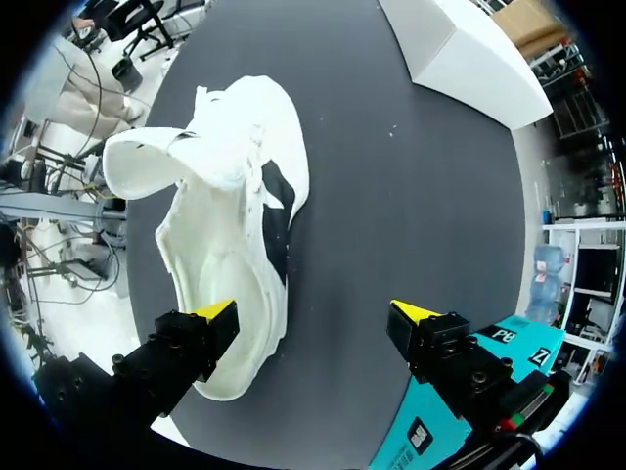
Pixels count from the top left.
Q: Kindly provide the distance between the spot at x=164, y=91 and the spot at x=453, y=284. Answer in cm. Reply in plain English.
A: It's about 51.8 centimeters.
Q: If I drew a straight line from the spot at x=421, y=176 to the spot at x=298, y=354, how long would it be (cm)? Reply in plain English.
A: Approximately 26.8 centimeters.
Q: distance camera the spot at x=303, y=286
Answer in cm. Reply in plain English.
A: That's 21.7 centimeters.
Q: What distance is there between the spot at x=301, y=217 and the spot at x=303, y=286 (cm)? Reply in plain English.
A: About 7.3 centimeters, straight-line.
